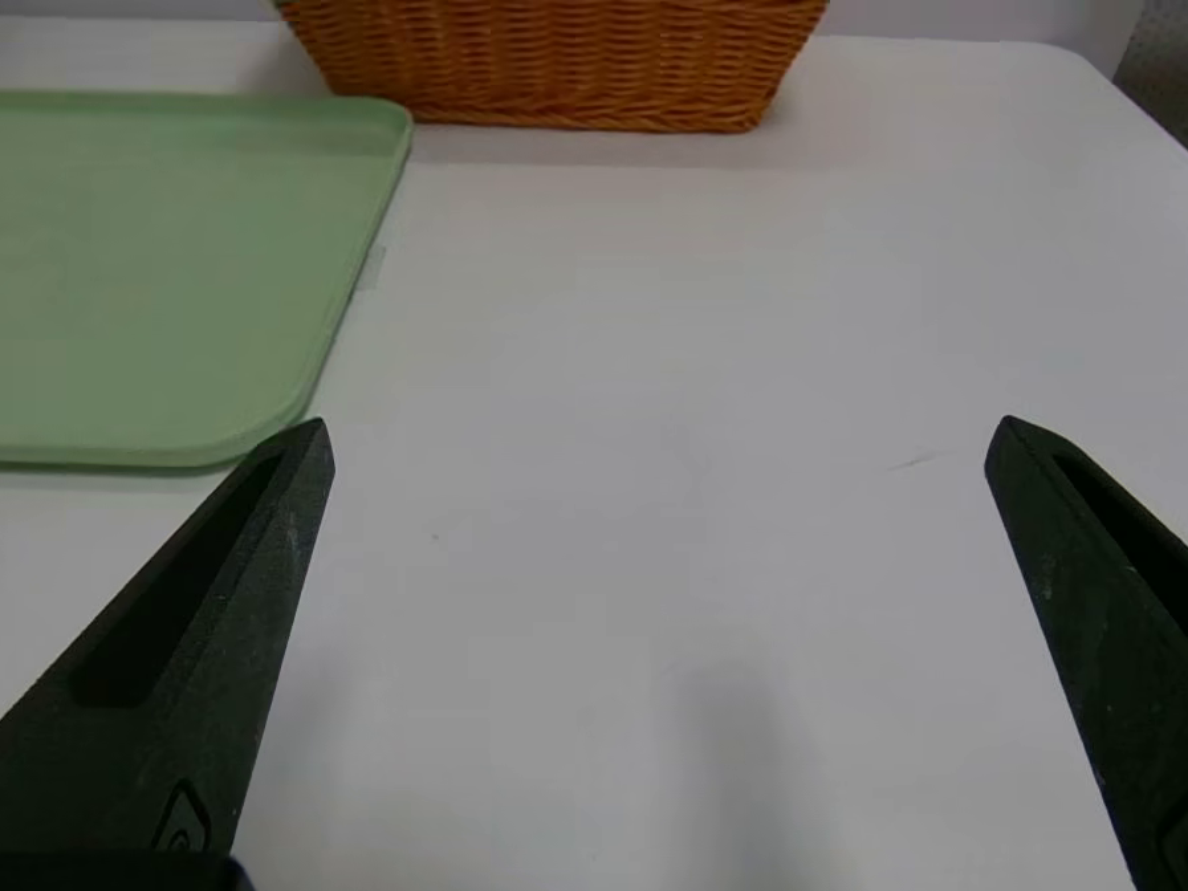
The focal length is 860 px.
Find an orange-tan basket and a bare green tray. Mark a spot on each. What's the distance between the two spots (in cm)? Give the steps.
Orange-tan basket: at (578, 64), depth ~ 41.6 cm
Bare green tray: at (41, 269), depth ~ 33.9 cm
Gap across the image ~ 24.4 cm
Depth gap = 41.6 - 33.9 = 7.7 cm
Total distance = sqrt(gap across the image**2 + depth gap**2) = sqrt(24.4**2 + 7.7**2) = 25.6 cm
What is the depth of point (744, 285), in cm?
34.6
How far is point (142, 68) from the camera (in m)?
0.497
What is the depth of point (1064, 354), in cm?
31.6
